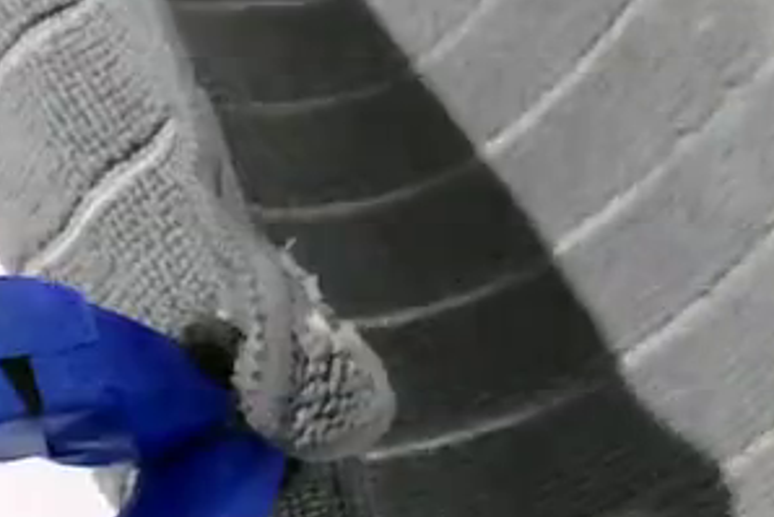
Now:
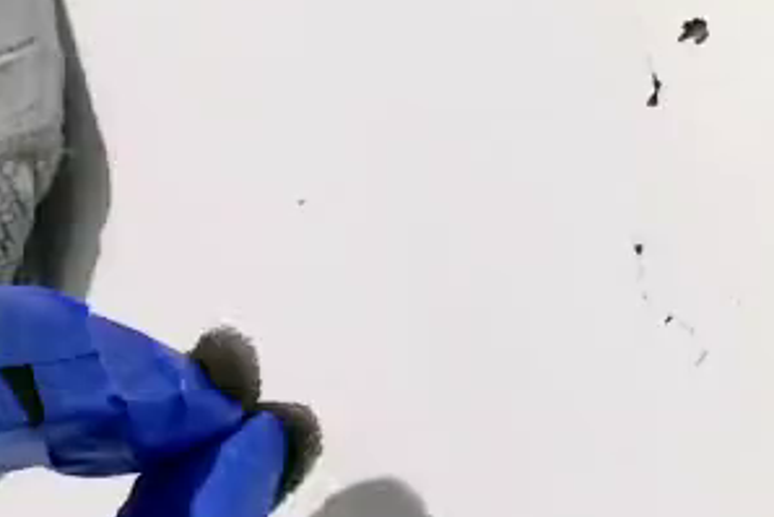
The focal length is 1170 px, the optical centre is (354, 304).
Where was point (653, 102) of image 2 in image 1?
out of view
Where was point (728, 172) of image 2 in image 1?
out of view
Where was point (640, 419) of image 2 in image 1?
out of view
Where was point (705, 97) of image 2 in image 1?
out of view
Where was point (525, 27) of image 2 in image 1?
out of view
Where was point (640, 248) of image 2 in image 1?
out of view
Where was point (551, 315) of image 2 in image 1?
out of view
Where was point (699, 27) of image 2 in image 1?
out of view
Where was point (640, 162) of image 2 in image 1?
out of view
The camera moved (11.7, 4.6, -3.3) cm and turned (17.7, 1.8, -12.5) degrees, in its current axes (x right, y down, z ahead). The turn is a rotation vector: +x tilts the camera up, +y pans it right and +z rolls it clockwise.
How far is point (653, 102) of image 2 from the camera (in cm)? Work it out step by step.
Same point in image 1: out of view, so can't triangulate
Depth ≈ 14.9 cm
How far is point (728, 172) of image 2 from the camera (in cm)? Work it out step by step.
Same point in image 1: out of view, so can't triangulate
Depth ≈ 13.9 cm
